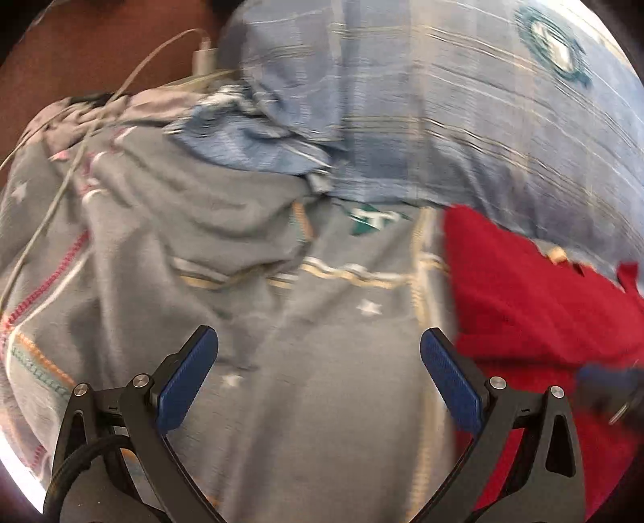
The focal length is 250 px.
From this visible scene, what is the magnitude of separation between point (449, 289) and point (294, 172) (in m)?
0.215

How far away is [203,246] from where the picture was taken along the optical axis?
0.564ft

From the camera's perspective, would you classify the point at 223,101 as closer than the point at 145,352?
No

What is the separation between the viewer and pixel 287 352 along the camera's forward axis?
0.498ft

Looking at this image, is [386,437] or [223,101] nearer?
[386,437]

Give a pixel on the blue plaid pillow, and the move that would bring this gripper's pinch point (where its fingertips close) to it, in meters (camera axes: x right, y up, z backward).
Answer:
[462,120], offset (0.182, 0.216, -0.107)

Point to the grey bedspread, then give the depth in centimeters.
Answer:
(250, 290), 20.2 centimeters

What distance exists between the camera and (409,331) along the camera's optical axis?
6.54 inches

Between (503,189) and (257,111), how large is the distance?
1.113 ft

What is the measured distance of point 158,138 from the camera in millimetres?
188

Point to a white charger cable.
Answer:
(133, 76)

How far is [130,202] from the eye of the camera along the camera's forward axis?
5.45 inches

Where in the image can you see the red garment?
[535,305]

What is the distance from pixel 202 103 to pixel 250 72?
0.474 ft

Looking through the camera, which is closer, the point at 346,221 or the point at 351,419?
the point at 351,419

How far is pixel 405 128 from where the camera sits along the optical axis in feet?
0.880

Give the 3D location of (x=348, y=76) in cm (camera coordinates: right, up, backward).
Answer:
(4.0, 25.3, -26.5)

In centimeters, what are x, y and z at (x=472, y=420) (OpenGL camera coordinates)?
(5.0, -5.1, -5.8)

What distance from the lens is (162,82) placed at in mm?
262

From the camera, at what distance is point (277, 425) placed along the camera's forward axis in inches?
4.81

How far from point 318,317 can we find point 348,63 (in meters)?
0.323
